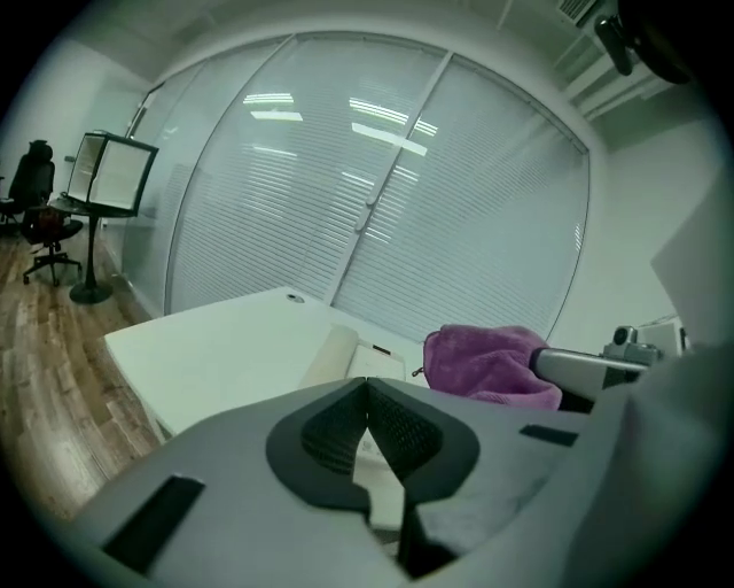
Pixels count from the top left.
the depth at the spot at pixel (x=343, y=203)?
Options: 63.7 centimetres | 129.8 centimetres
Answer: 63.7 centimetres
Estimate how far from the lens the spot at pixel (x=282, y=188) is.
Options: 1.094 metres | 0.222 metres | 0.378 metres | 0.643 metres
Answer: 0.643 metres
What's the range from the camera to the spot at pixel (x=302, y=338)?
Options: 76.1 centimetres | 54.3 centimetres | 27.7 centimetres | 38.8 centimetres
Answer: 38.8 centimetres
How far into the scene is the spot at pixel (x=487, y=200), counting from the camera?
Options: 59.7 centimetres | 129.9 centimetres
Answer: 59.7 centimetres
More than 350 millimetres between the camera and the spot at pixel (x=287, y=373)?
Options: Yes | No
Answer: No
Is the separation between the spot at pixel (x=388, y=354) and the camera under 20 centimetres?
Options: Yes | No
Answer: No
